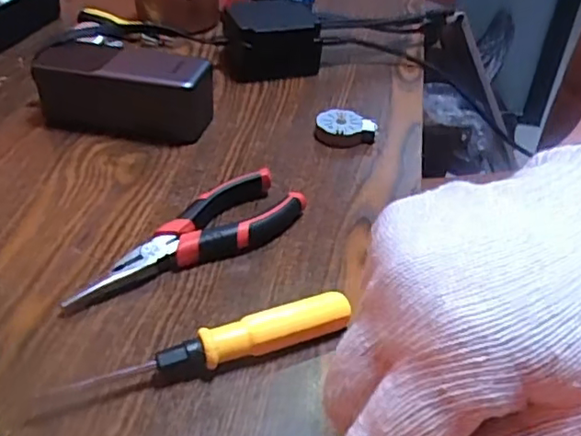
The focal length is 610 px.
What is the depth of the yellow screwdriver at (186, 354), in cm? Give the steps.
Edge pixels: (40, 397), (349, 304)
Physical span across the line of sight ~ 16.1 cm
Apparent span = sqrt((349 - 40)**2 + (397 - 304)**2) = 323 px
Depth = focal length * physical span / apparent span = 610 * 16.1 / 323 = 30.4 cm
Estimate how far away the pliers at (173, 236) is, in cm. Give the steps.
Edge pixels: (61, 304), (305, 205)
Physical span across the line of sight ~ 16.0 cm
Apparent span = sqrt((305 - 61)**2 + (304 - 205)**2) = 263 px
Depth = focal length * physical span / apparent span = 610 * 16.0 / 263 = 37.1 cm
